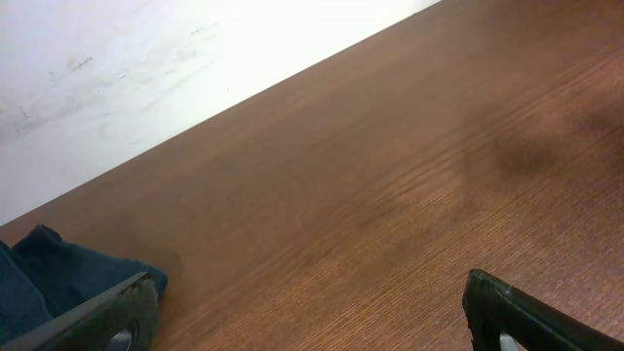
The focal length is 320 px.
Input: Along the direction of approach, how far does the blue cloth at [55, 273] lie ahead of the tips, in centimeters? A rough figure will do. Digits only.
Output: 16
Input: What lateral offset do the fingertips have to make up to be aligned with the blue cloth at [55, 273], in centimeters? A rough figure will do.
Output: left 25
